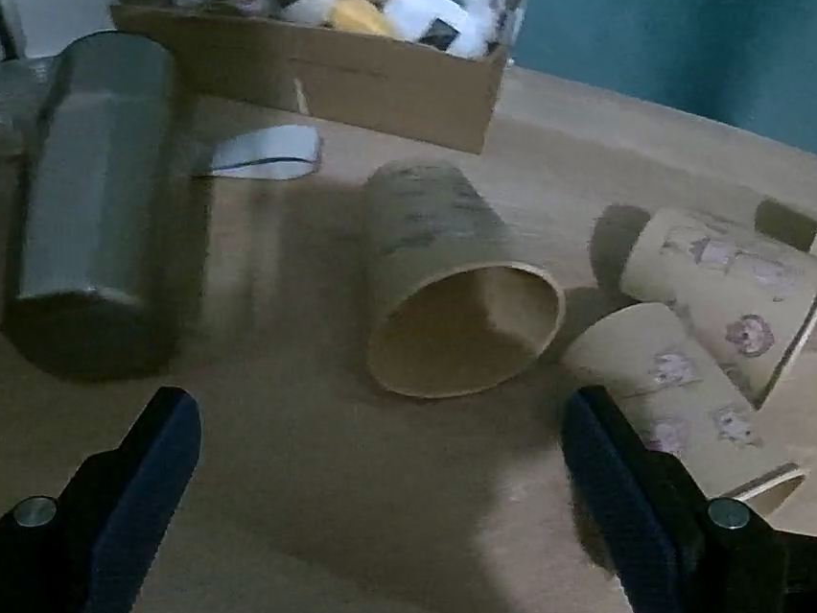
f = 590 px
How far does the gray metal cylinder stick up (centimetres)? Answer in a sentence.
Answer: It's 8.8 cm tall.
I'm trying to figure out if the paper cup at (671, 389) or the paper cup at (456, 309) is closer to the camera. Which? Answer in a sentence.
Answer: It's the paper cup at (671, 389).
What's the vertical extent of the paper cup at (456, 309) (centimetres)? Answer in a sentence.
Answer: It stands 6.7 cm high.
